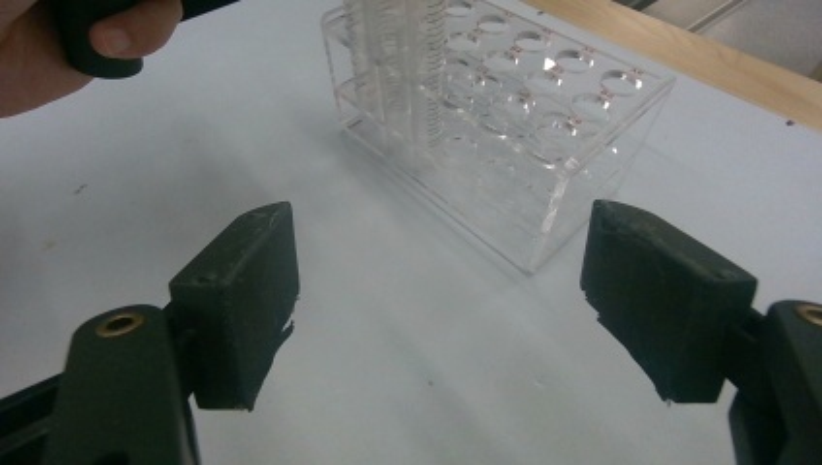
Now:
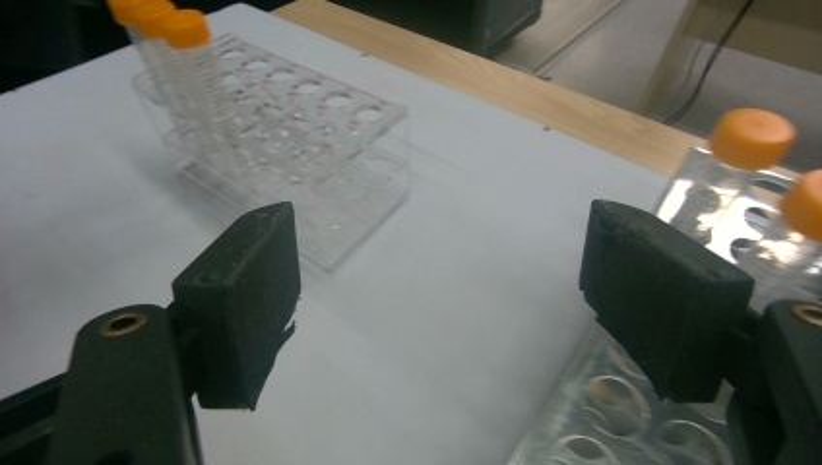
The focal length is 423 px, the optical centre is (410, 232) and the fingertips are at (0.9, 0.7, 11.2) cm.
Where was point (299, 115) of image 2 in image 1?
[525, 80]
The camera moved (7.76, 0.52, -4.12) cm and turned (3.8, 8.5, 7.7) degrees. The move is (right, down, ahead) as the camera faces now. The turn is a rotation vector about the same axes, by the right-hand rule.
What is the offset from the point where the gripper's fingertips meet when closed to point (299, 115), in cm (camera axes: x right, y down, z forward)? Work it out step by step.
Match in image 1: (525, 80)
Lens distortion: small
Corrected for the turn = (525, 80) rotated by (-3.8, -8.5, -7.7) degrees = (440, 105)
Shift in x = 440 - 299 = 141 px
Pixels from centre = 440 - 410 = 30 px
Depth = (focal length * move right - pixels from centre * move ahead) / shift = (423 * 7.76 - 30 * (-4.12)) / 141 = (3282.48 - (-123.6)) / 141 = 3406.08 / 141 = 24.2 cm
Right of the camera = (x - centre x) * depth / focal length = (299 - 410) * 24.2 / 423 = -6.4 cm
Down from the camera = (y - centre y) * depth / focal length = (115 - 232) * 24.2 / 423 = -6.7 cm
Offset = (right, down, depth) - fingertips = (-6.4, -6.7, 24.2) - (0.9, 0.7, 11.2) = (-7.3, -7.4, 13.0) cm
If I closed now, would that point be between the fingertips? no
